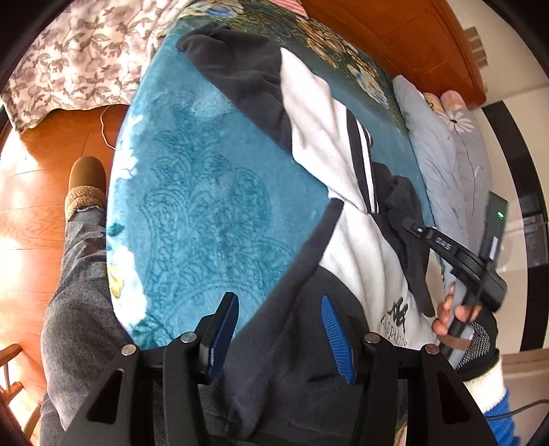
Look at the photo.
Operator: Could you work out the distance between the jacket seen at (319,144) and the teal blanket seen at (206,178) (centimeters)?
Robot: 14.0
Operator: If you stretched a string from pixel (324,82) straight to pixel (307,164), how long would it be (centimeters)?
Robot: 14.9
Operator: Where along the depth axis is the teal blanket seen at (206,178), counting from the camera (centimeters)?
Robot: 17.2
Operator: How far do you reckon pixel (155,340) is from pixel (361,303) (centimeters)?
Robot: 20.0
